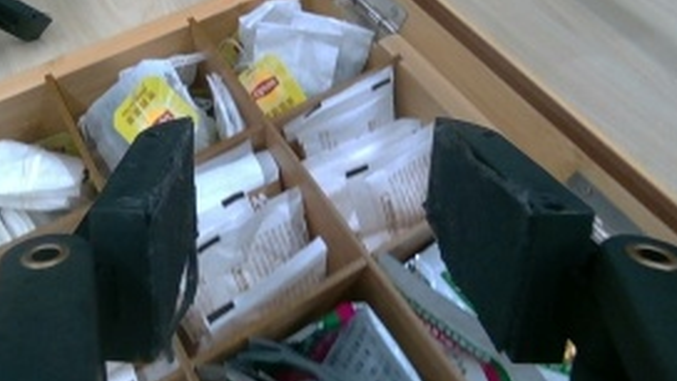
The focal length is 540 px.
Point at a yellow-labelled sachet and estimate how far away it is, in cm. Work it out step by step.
Pixel: (155, 103)
Edges: (131, 140), (177, 95)
Apparent size = sqrt((177 - 131)^2 + (140 - 95)^2) = 64 px
Real size: about 2.7 cm
Depth = focal length * real size / apparent size = 540 * 2.7 / 64 = 22.8 cm
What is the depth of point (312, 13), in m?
0.284
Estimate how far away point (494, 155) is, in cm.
8.5
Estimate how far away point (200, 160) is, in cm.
21.4
